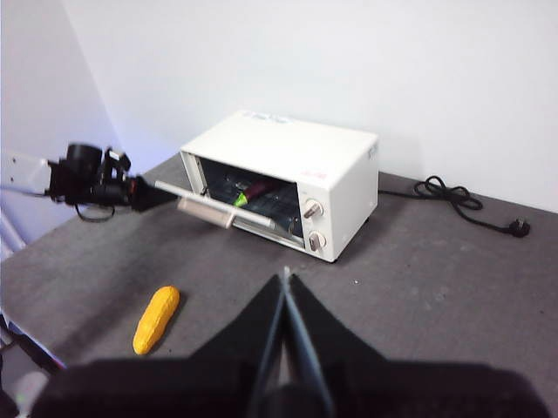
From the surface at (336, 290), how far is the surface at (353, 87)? about 477mm
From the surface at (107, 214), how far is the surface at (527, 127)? about 957mm
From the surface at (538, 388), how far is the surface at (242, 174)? about 672mm
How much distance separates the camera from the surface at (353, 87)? about 916mm
